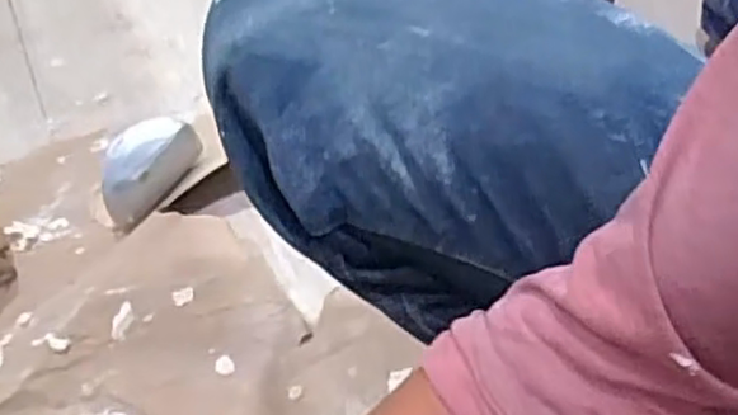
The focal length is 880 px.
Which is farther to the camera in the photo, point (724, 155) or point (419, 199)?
point (419, 199)

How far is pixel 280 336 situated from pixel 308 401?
63 mm

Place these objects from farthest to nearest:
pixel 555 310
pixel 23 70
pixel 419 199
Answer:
pixel 23 70, pixel 419 199, pixel 555 310

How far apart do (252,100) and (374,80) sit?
0.174 feet

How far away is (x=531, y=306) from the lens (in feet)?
1.19

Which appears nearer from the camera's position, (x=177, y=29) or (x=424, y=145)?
(x=424, y=145)

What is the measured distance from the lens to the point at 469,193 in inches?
15.23

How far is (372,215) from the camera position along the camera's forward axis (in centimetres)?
39.4

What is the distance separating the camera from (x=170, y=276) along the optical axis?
774 mm

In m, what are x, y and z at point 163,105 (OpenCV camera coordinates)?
(-0.227, -0.114, 0.993)

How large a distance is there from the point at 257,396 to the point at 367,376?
9.5 centimetres

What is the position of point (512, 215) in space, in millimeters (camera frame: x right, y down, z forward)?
(65, 3, 391)

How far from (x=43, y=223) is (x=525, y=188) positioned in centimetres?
61.8

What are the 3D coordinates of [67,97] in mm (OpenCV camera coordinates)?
(-331, -123, 996)

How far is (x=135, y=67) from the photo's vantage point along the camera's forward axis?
3.355 feet

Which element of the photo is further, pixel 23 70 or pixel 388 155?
pixel 23 70

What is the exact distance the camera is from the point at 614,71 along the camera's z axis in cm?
39.3

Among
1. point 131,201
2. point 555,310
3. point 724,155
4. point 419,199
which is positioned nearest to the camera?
point 724,155

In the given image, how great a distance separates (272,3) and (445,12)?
7.4 cm

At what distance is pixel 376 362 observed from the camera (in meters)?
0.74

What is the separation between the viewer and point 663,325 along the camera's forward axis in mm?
303

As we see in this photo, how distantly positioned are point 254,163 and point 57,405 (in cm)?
43.6

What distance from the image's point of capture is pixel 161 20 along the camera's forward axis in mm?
1048
